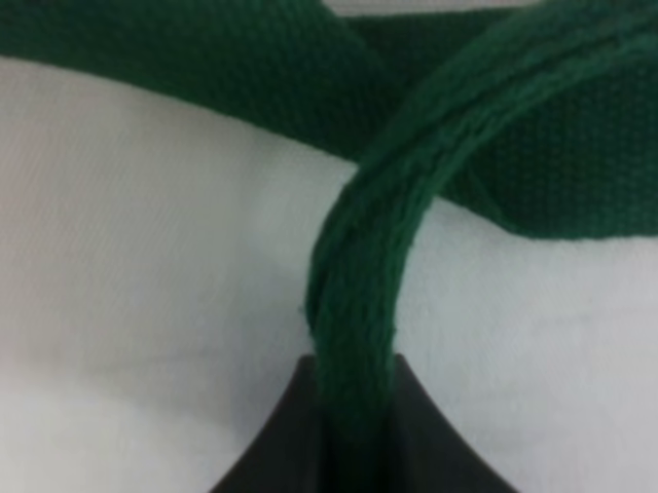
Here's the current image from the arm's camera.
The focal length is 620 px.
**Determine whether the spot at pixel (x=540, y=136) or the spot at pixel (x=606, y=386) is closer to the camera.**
The spot at pixel (x=540, y=136)

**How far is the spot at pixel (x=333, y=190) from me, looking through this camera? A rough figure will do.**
13cm

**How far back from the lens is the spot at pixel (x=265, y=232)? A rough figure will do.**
13cm

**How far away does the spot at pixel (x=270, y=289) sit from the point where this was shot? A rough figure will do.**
14cm

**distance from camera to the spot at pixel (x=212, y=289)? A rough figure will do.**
14cm

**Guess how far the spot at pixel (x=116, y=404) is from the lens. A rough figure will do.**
14cm

